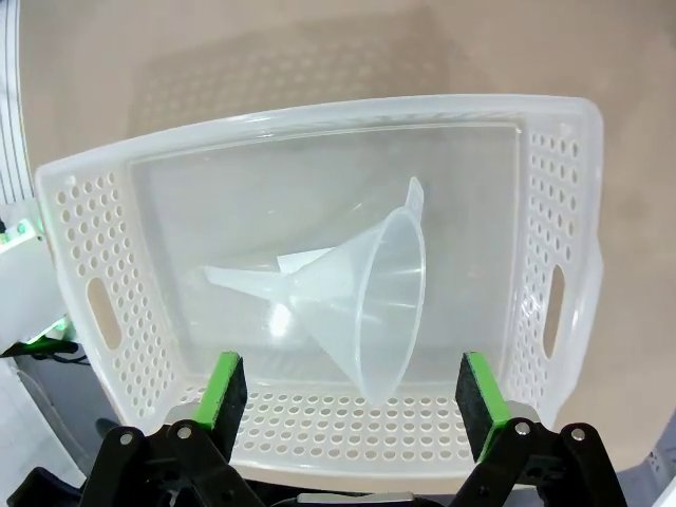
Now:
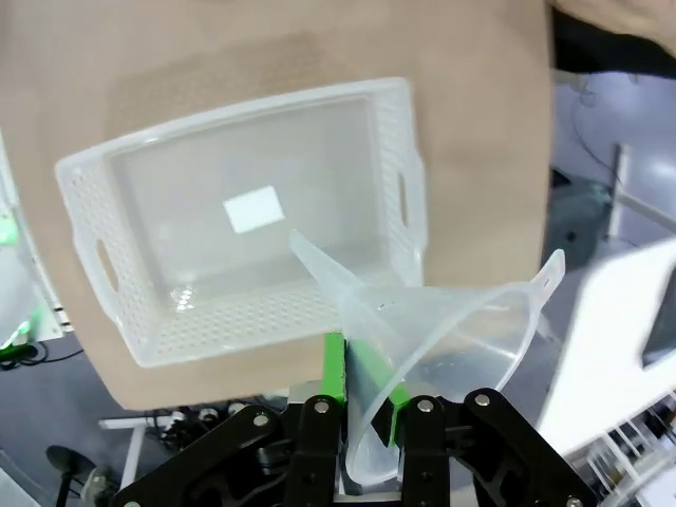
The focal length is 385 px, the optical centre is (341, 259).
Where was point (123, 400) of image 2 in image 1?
hidden
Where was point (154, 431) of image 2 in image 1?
hidden
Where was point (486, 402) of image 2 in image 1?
on the gripper
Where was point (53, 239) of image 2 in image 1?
hidden
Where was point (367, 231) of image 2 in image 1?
[482, 330]
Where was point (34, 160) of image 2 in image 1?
[50, 154]
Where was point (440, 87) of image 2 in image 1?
[625, 128]
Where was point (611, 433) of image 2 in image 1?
out of view
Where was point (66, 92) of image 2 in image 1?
[87, 72]
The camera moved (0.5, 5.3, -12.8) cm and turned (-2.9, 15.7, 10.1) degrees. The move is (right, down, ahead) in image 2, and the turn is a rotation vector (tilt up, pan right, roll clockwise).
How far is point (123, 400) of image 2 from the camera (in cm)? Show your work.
In image 1: hidden, so can't triangulate
Depth ≈ 44.5 cm
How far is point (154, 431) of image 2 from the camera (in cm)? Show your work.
In image 1: hidden, so can't triangulate
Depth ≈ 160.7 cm
